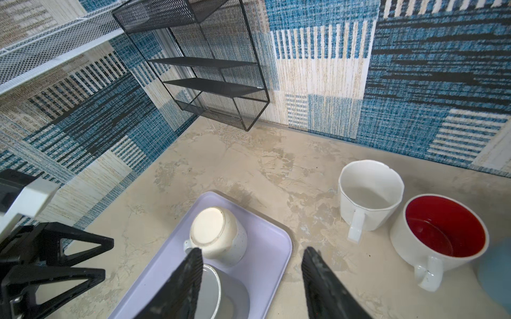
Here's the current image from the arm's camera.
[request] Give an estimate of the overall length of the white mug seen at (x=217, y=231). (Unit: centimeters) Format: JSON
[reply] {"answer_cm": 11.2}
